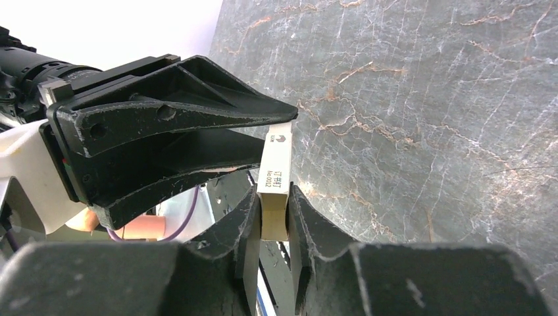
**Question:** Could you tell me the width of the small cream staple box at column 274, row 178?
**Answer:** roughly 1.4 cm

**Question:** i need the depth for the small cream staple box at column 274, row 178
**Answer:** roughly 13.2 cm

